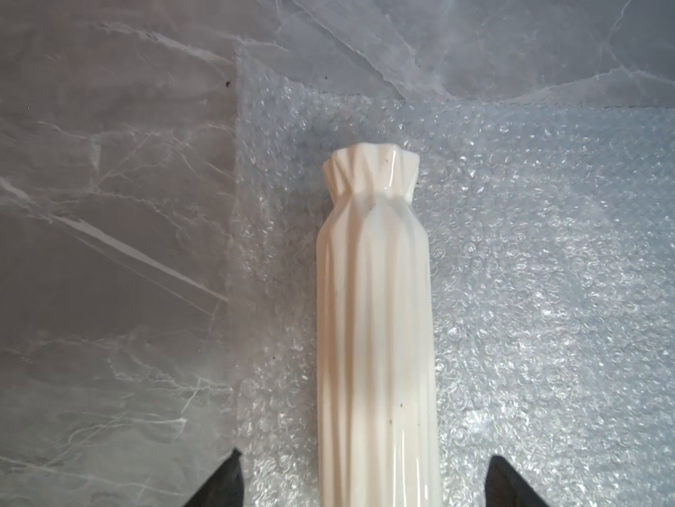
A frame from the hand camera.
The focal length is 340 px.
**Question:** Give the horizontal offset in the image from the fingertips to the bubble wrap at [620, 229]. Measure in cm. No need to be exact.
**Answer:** right by 18

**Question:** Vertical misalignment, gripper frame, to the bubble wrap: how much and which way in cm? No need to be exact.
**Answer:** up by 1

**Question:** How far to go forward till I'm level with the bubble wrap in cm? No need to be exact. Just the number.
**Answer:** 17

